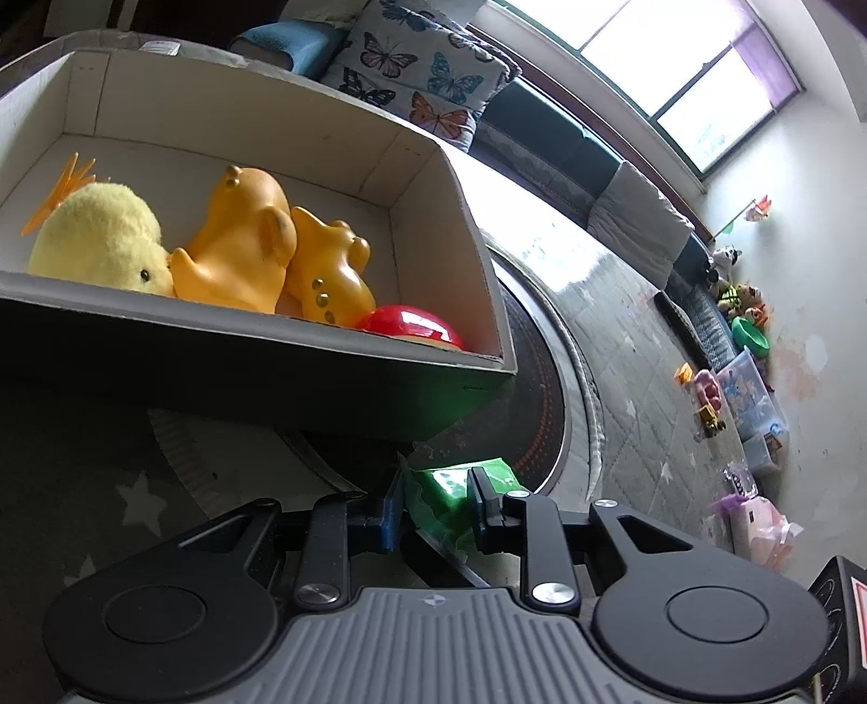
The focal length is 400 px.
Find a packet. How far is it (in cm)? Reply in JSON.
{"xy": [442, 499], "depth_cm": 14.5}
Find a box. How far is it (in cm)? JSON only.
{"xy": [260, 336], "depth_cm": 10.0}
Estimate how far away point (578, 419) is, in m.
0.291
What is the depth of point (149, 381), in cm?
11.1
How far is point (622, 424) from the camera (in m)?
0.320
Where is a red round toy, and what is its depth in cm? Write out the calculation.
Pixel: (412, 325)
Edges: (366, 315), (455, 331)
Apparent span = √((455 - 366)² + (331 - 315)²) = 90 px
Real span ≈ 3.7 cm
Depth = focal length × real span / apparent span = 400 × 3.7 / 90 = 16.4 cm
